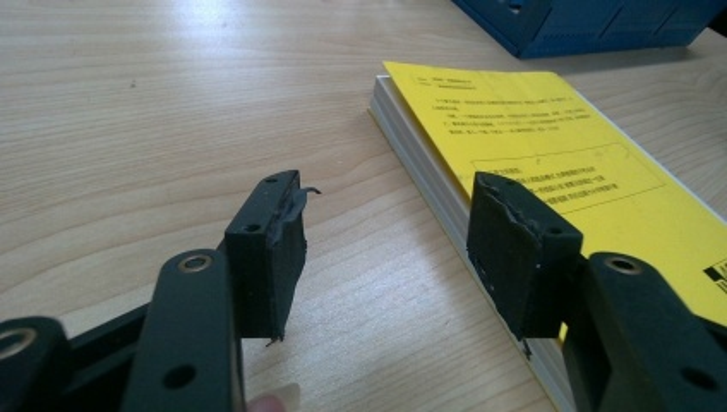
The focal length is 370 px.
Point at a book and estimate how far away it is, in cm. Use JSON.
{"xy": [508, 124], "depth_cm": 19.7}
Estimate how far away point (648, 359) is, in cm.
5.1
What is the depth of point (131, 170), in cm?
15.5
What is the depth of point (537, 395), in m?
0.130
